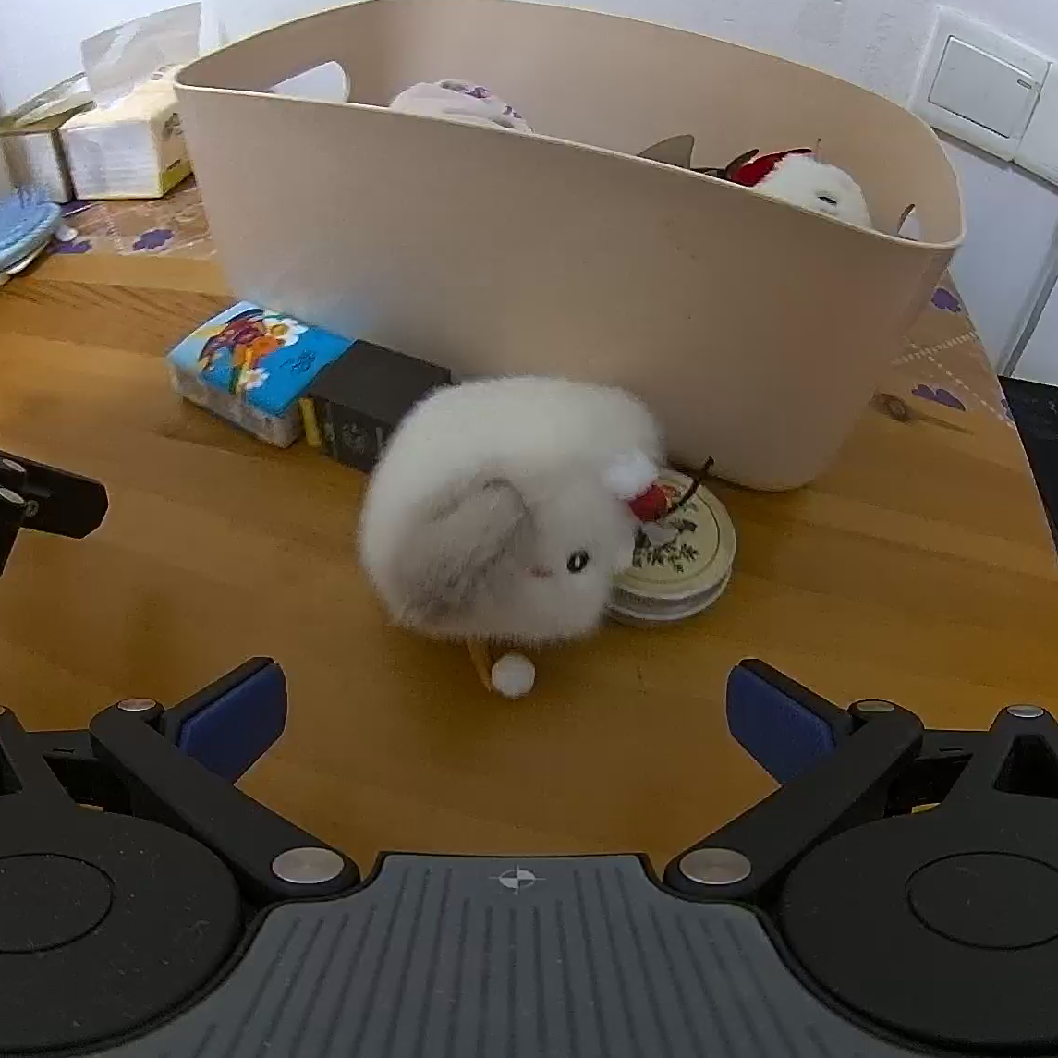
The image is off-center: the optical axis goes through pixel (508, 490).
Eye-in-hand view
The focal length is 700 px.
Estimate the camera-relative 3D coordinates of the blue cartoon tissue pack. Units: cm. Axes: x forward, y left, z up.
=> (24.2, 9.7, 5.1)
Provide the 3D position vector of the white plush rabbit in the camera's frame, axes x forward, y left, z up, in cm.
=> (16.1, 0.0, -0.4)
